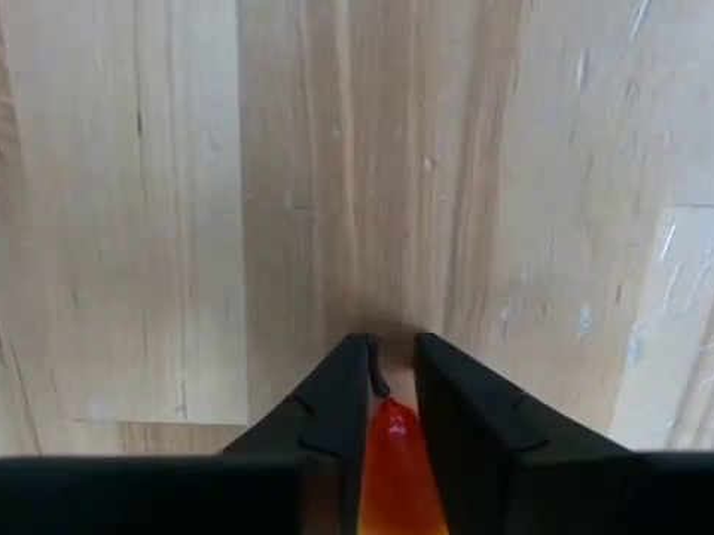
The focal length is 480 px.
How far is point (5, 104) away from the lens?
9.2cm

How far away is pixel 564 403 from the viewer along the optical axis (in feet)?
0.382

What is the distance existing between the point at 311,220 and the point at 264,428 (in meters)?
0.049

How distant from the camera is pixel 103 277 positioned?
10.3 cm

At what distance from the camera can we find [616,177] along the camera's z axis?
10.0 cm

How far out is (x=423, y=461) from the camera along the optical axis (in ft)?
0.325

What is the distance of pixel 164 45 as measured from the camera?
9.0 centimetres

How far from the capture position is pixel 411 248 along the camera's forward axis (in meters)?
0.103

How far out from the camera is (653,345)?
0.112 metres

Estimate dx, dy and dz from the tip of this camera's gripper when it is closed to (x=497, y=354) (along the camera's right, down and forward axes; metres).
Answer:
(0.023, 0.002, 0.003)

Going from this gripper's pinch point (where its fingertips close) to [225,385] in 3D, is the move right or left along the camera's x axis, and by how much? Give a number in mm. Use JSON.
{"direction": "left", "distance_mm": 40}

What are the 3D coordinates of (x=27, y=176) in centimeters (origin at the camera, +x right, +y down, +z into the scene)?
(-6.7, -1.8, 9.6)

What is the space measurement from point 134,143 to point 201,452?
7.4cm

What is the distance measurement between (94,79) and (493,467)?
0.316 ft

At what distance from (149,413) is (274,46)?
0.285 feet

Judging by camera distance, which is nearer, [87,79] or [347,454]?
[347,454]

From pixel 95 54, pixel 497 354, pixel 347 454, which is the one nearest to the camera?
pixel 347 454

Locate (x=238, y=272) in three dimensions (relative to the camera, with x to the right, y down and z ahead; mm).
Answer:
(-26, 1, 104)

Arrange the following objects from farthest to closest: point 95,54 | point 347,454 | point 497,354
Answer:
point 497,354 → point 95,54 → point 347,454

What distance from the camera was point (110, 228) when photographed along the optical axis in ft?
0.328

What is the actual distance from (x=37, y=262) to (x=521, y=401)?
10.0 centimetres

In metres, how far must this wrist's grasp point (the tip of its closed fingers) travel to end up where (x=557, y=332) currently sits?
0.037

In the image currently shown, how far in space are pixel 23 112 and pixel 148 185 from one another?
0.088 feet

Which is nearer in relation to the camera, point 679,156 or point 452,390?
point 452,390

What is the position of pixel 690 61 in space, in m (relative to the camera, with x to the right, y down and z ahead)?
(0.065, -0.040, 0.093)
